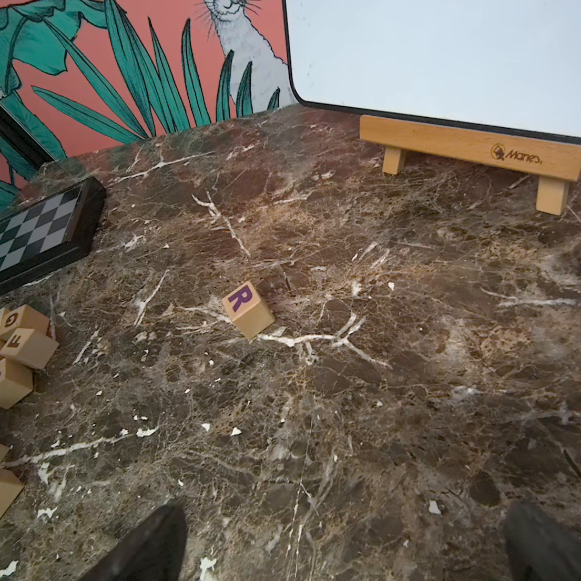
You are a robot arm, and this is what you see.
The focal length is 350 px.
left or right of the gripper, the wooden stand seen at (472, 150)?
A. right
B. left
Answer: A
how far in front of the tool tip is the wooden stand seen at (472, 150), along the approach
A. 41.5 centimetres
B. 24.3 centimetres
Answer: B
